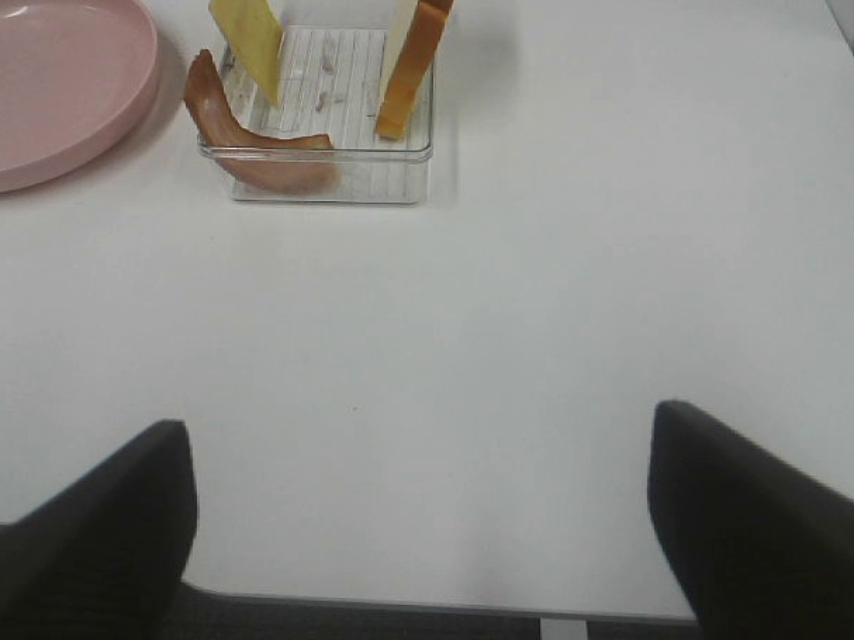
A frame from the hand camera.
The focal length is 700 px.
To place a caption next to the cheese located at (239, 7) inside the gap between the cheese located at (239, 7) and the gripper, should it sit to the left or right of the cheese located at (239, 7)?
A: left
B: right
=> B
Is the gripper's left side, from the camera's view, the side facing the cheese located at (239, 7)?
A: no
B: yes
=> B
